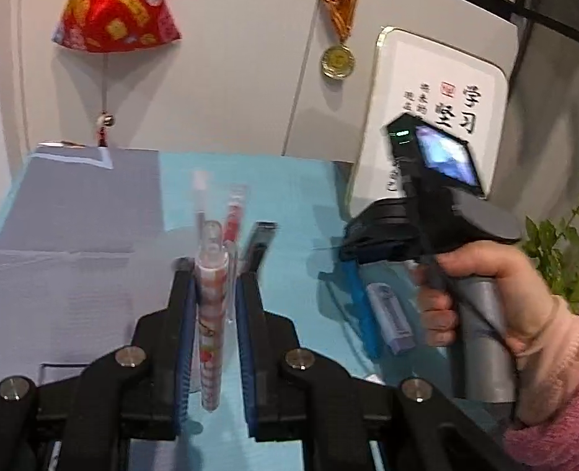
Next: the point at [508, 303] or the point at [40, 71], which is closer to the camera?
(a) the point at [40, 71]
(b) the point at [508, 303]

(b) the point at [508, 303]

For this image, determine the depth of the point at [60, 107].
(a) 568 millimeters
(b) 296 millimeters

(a) 568 millimeters

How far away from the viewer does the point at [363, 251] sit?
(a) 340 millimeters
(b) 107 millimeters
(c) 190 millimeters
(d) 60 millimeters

(a) 340 millimeters

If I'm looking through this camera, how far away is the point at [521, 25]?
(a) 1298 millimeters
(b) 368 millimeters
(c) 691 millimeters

(c) 691 millimeters

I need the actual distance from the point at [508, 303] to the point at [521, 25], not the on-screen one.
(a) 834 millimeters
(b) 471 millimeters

(a) 834 millimeters

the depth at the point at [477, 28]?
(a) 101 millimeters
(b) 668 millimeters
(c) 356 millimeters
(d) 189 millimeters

(b) 668 millimeters

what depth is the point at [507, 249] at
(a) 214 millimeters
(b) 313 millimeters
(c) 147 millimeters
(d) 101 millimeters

(a) 214 millimeters

